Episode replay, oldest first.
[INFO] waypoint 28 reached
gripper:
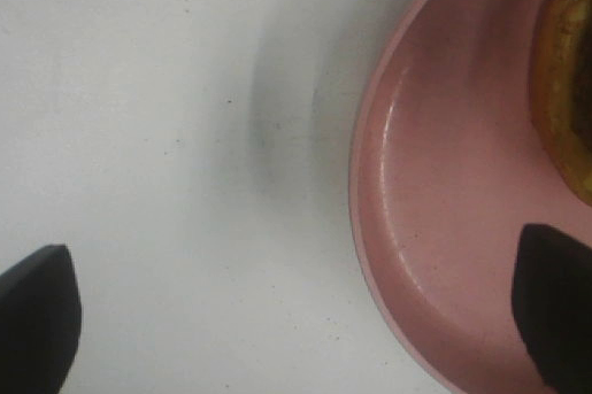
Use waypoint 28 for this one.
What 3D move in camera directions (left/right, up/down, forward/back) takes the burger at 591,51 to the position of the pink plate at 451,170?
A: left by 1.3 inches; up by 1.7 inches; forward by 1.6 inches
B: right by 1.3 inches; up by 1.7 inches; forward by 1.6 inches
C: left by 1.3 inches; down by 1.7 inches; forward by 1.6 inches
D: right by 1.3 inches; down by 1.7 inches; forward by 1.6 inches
C
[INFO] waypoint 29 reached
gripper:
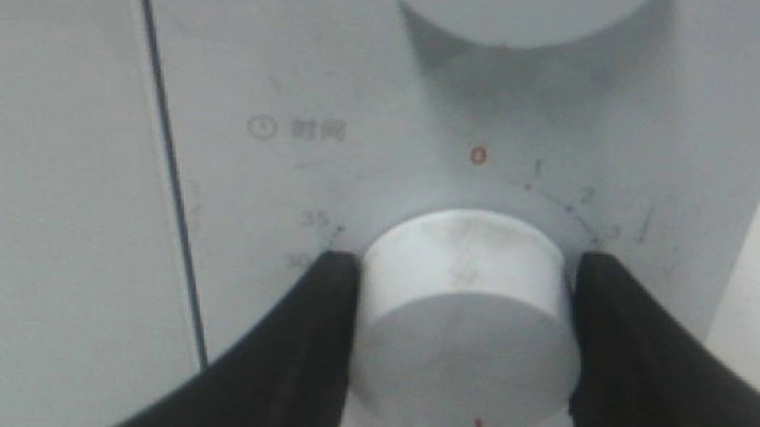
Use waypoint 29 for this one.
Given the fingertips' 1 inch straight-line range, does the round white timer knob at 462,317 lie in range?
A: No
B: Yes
B
